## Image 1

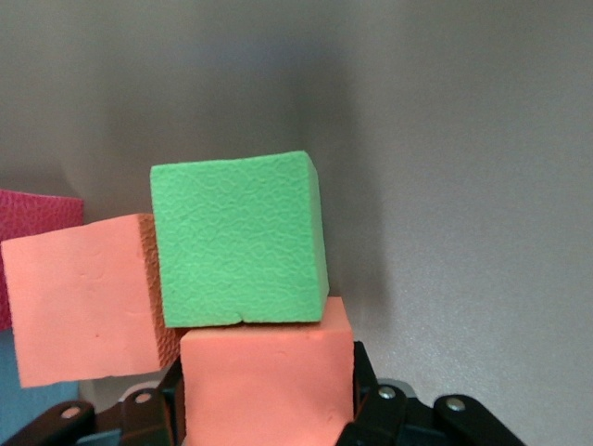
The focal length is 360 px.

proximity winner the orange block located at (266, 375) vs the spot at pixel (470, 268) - The orange block located at (266, 375)
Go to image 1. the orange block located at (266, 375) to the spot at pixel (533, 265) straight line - 13 centimeters
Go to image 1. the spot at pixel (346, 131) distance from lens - 18 centimeters
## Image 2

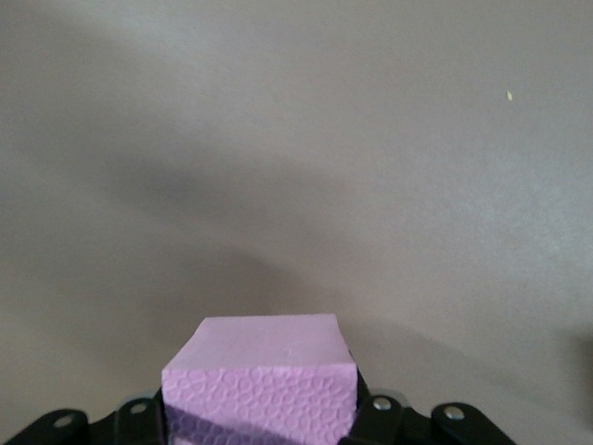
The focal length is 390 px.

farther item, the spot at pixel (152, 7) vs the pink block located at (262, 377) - The spot at pixel (152, 7)
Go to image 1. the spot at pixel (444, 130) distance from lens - 17 centimeters
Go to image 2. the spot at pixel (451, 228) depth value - 22 centimeters
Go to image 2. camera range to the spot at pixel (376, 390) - 24 centimeters
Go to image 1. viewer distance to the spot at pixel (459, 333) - 17 centimeters
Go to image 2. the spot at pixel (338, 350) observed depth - 12 centimeters
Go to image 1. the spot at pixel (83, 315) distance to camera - 13 centimeters
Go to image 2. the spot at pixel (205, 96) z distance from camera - 24 centimeters
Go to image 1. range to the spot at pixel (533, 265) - 17 centimeters
